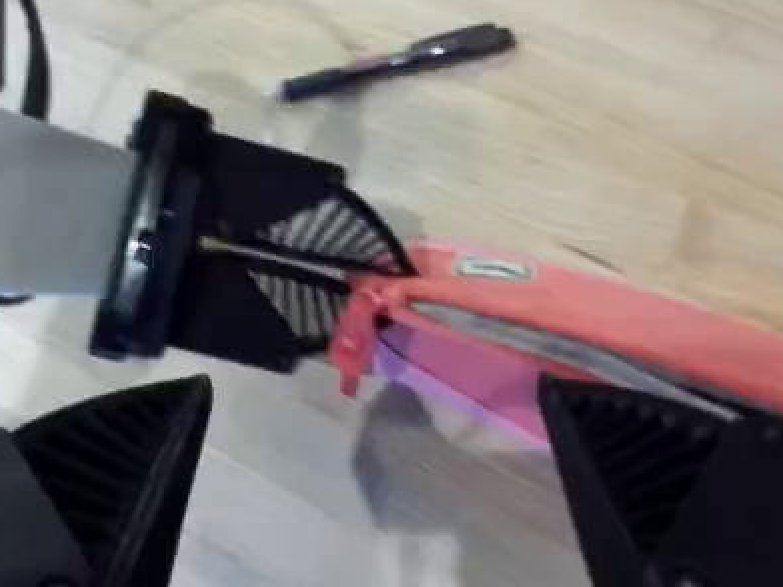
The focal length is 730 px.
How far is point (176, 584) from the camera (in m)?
0.408
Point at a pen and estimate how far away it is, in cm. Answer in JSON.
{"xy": [478, 40], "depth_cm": 38.2}
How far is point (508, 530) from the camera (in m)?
0.366
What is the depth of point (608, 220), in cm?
36.6
